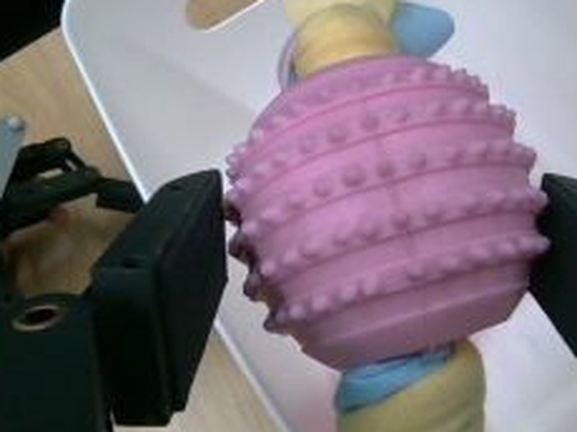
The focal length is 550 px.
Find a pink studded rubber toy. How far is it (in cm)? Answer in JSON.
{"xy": [385, 204], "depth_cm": 7.9}
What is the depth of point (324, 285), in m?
0.080
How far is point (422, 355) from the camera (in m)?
0.082
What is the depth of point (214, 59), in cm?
28.8
